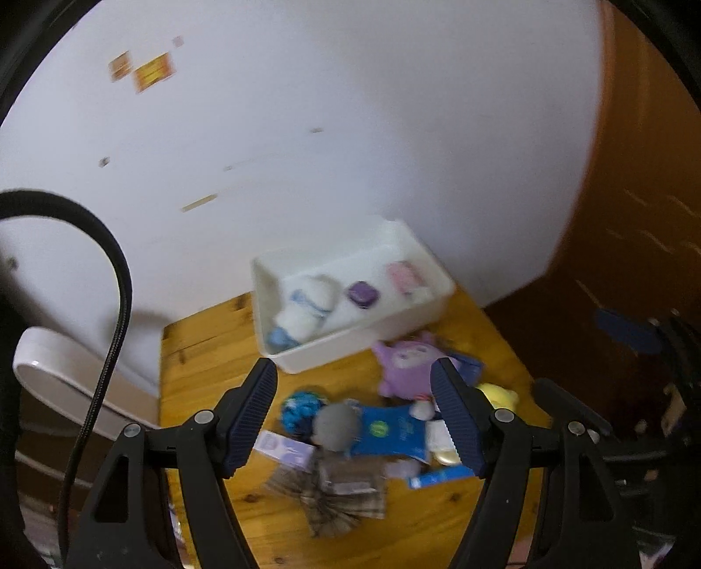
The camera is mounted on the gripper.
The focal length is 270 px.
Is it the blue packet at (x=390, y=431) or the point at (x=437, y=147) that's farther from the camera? the point at (x=437, y=147)
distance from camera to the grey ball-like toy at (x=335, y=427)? 30.5cm
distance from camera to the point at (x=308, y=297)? 42.6cm
